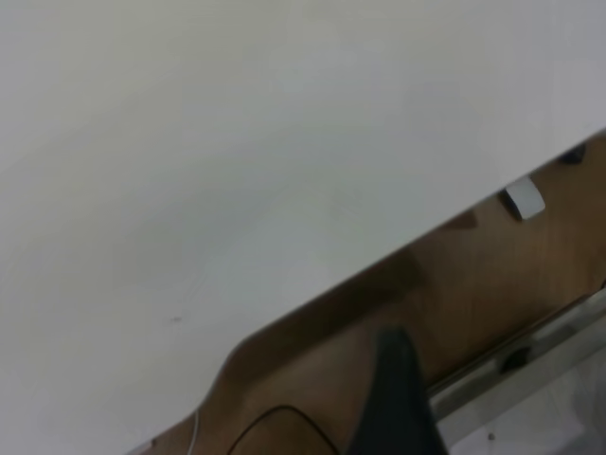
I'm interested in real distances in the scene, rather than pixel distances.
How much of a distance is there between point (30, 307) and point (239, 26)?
29.0cm

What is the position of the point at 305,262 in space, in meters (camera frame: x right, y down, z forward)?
(-0.004, 0.023, 0.476)

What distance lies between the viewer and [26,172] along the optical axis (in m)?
0.48

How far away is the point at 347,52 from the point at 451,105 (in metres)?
0.10

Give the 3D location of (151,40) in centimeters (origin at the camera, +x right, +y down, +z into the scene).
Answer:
(-13.4, -16.5, 49.7)

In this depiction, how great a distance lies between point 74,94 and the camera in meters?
0.49

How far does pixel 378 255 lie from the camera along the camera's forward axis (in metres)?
0.48

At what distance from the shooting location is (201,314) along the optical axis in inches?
18.25

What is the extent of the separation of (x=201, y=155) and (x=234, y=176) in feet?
0.11

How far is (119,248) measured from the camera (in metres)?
0.47

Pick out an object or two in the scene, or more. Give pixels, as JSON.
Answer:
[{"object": "metal rail", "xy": [512, 366]}]

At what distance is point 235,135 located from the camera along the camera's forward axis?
0.49 metres

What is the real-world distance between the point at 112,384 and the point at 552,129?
424mm

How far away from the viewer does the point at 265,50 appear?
1.663 feet

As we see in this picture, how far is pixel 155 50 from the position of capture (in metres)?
0.50
